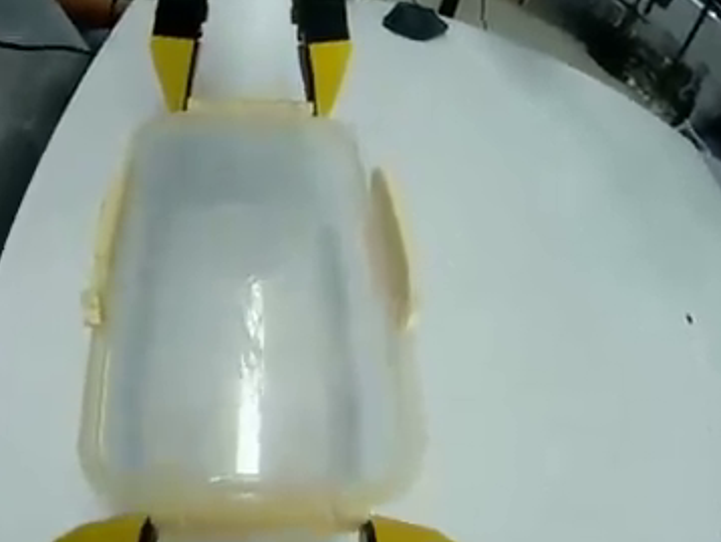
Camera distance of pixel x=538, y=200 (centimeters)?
roughly 35.5 centimeters

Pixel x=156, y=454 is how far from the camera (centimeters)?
roughly 14.8 centimeters

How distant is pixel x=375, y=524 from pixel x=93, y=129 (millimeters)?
roughly 309 millimeters

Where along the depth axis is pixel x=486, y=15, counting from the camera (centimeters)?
roughly 292.5 centimeters

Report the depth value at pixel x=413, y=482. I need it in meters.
roughly 0.193 meters

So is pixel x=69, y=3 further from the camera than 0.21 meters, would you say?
yes

